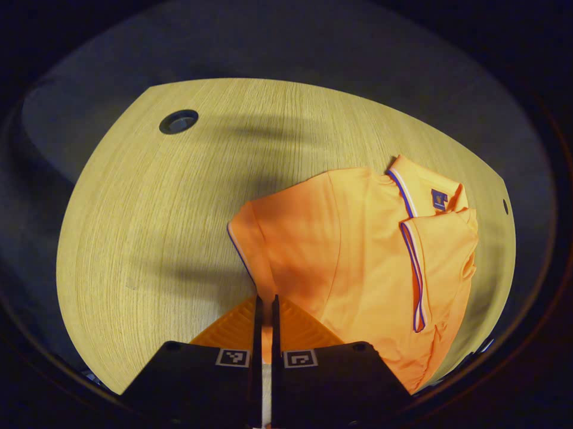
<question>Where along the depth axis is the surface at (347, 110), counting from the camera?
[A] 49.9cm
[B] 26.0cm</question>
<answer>[B]</answer>
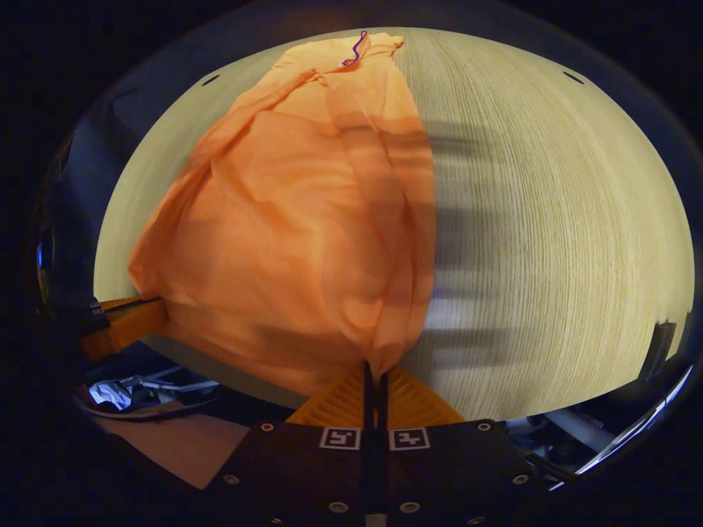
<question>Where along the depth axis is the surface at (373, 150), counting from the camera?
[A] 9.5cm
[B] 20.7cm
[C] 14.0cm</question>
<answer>[C]</answer>
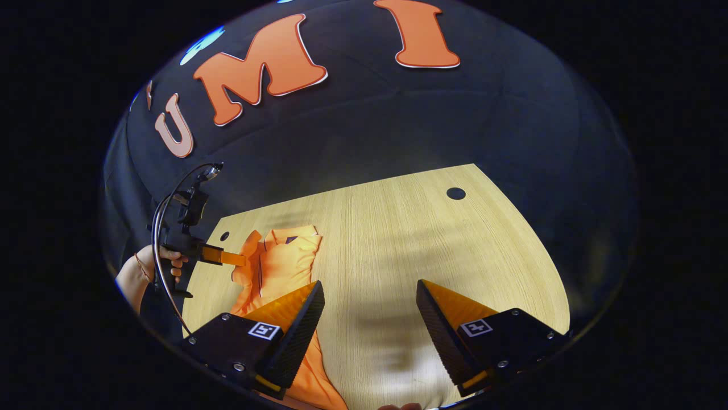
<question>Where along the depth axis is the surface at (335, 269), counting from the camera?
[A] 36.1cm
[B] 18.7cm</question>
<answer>[A]</answer>
